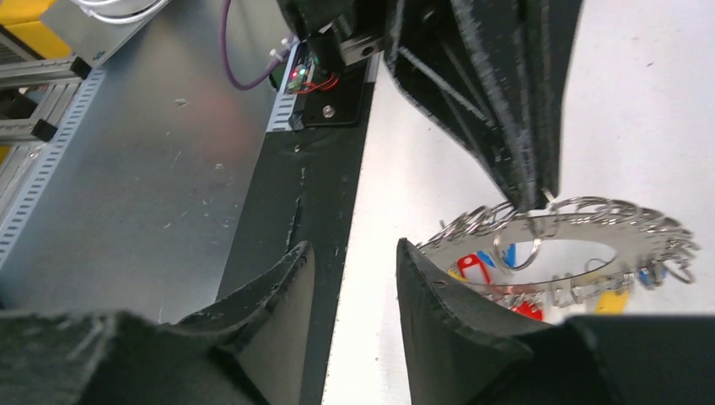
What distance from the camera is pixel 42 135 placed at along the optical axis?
0.546 meters

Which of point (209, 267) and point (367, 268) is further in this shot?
point (209, 267)

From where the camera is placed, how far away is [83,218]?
465mm

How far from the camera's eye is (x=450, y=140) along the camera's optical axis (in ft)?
1.211

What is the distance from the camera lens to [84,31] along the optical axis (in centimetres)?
61.6

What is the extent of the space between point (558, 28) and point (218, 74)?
1.625ft

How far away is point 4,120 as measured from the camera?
563mm

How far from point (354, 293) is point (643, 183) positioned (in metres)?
0.263

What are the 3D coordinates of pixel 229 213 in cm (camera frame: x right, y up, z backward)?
(-14.3, -0.8, -40.3)

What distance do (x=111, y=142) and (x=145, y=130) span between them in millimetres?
57

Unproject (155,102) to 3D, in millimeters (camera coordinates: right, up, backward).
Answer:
(-293, 149, -522)

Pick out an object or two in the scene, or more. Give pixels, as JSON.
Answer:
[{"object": "keyring", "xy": [582, 240]}]

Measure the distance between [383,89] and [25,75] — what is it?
638mm

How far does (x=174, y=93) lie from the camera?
51.9cm

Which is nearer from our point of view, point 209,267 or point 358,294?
point 358,294

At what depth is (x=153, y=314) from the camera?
37.8 centimetres

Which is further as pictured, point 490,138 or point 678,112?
point 678,112

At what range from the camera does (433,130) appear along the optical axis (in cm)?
38.0
